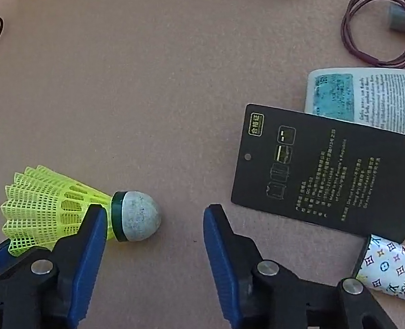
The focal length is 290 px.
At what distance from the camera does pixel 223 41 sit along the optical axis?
6.66 inches

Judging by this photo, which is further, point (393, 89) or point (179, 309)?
point (179, 309)

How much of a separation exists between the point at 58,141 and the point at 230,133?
0.417 ft

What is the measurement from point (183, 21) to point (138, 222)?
5.35 inches

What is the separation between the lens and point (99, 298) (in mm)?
159

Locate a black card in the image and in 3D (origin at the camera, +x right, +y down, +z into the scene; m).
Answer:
[336, 168], at (0.059, 0.003, 0.119)

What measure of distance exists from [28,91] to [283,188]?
0.743 ft

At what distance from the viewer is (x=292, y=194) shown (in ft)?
0.429

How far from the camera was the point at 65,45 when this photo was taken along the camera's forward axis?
0.218 m

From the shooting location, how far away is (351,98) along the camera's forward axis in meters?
0.116

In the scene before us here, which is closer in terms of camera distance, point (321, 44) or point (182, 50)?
point (321, 44)

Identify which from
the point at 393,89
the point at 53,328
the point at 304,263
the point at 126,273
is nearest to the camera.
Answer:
the point at 53,328

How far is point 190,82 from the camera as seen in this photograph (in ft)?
0.560

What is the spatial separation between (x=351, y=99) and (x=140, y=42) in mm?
147

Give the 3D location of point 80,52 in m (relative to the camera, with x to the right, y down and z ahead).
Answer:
(-0.099, -0.092, 0.210)

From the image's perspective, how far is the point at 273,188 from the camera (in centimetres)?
13.5

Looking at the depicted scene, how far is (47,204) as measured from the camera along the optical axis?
12.6 centimetres

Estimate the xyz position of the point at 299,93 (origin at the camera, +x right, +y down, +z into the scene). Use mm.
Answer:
(53, -37, 148)

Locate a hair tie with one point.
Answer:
(346,30)
